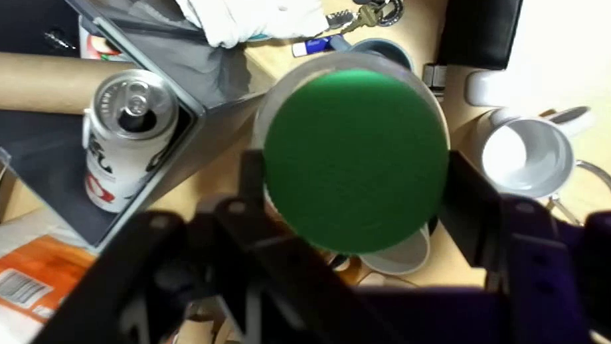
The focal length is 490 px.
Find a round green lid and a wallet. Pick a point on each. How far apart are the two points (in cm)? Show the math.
Round green lid: at (354, 160), depth ≈ 15.8 cm
Wallet: at (483, 20), depth ≈ 58.4 cm
Difference in the image plane ≈ 27.4 cm
Depth difference = 58.4 - 15.8 = 42.6 cm
Straight-line distance = √(difference in the image plane² + depth difference²) = √(27.4² + 42.6²) = 50.7 cm
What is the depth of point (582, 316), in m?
0.079
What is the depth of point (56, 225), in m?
0.687
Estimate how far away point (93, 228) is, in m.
0.390
